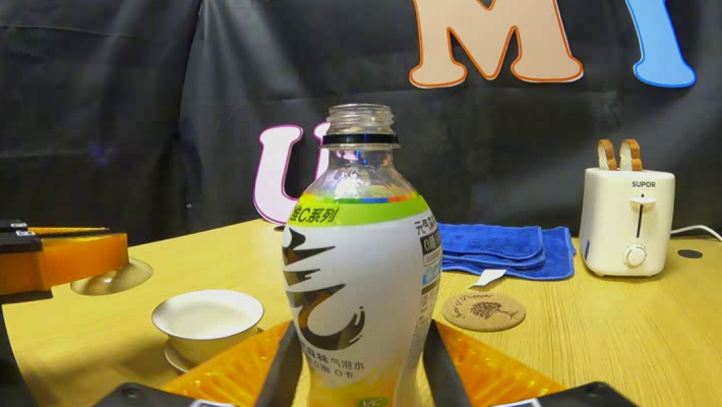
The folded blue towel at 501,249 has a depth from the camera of 463 mm.
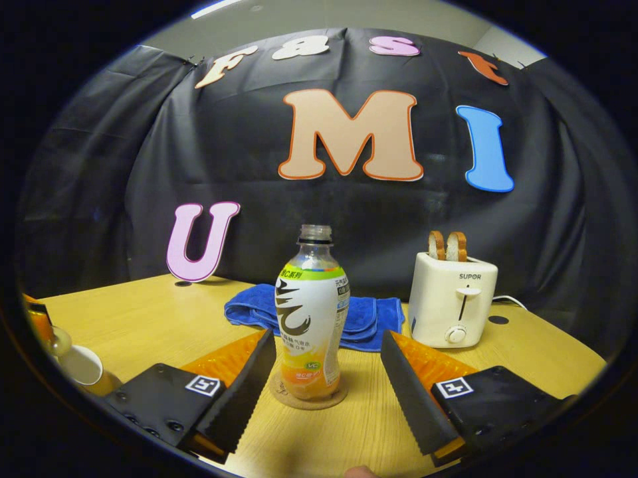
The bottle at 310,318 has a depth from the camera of 138 mm.
